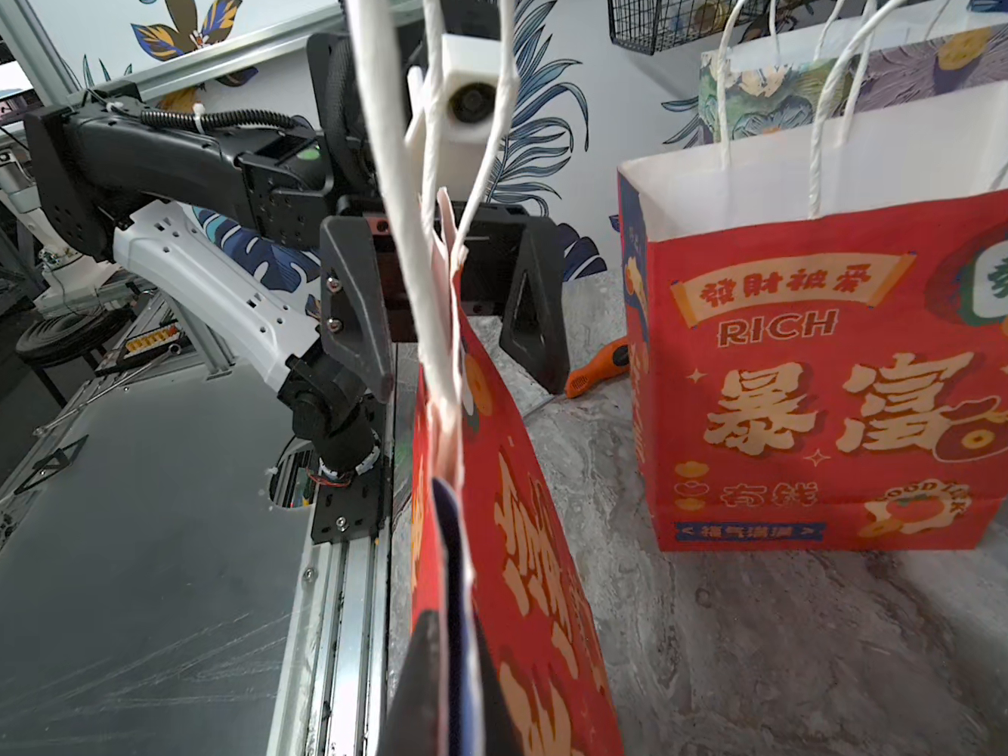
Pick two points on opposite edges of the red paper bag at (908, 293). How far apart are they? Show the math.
True span ≈ 26.1 cm
Edges: (851, 127), (987, 524)
Apparent span = √((987 − 851)² + (524 − 127)²) = 420 px
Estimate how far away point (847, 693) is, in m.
0.32
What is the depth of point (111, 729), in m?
0.42
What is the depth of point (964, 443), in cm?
30.3
